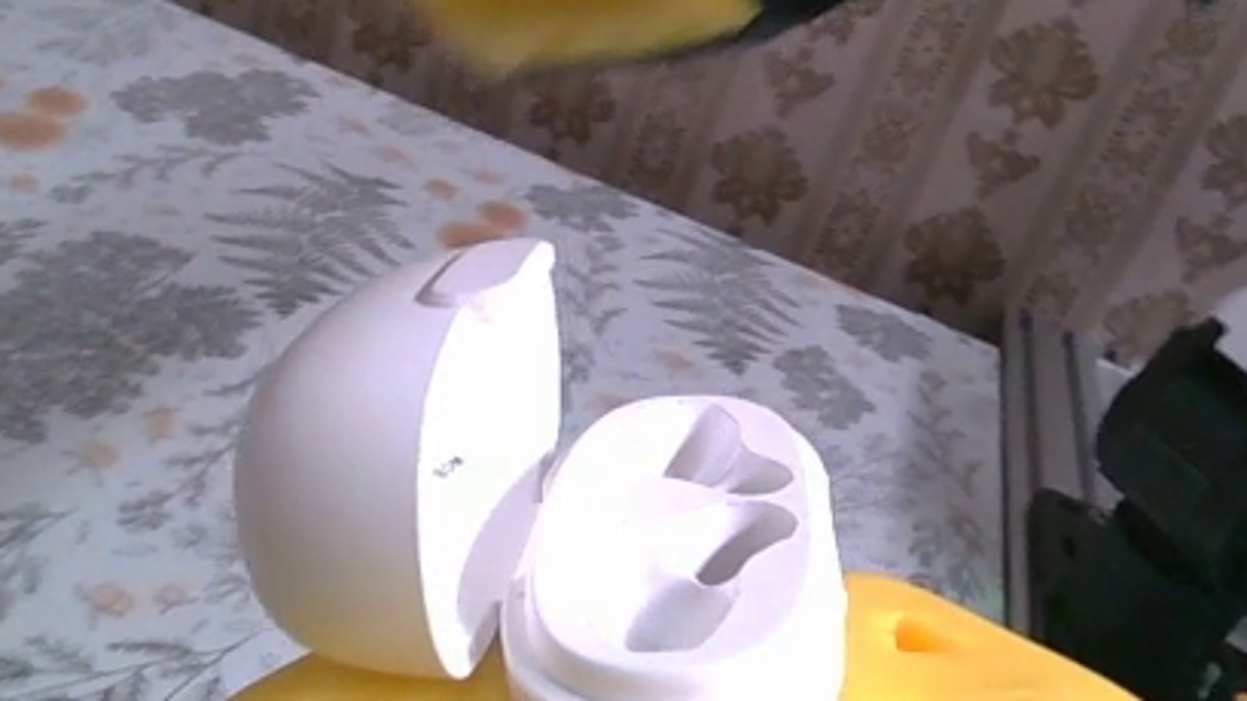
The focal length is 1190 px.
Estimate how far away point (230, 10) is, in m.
0.88
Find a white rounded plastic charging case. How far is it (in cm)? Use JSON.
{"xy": [400, 434], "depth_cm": 6.5}
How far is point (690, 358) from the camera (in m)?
0.62
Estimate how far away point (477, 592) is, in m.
0.07
